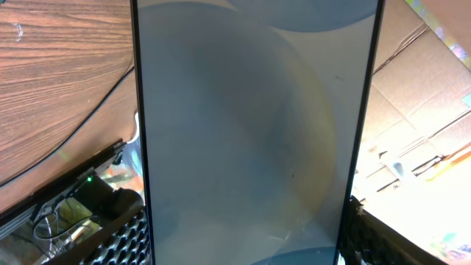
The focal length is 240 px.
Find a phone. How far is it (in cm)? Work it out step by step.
Pixel: (254, 67)
Endpoints: (141, 132), (360, 132)
Apparent span = 360 - 141 = 219 px
Actual span ≈ 7.4 cm
Depth = focal length × actual span / apparent span = 240 × 7.4 / 219 = 8.1 cm
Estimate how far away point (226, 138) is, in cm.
8.1
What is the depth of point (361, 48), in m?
0.073
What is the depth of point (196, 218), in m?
0.090
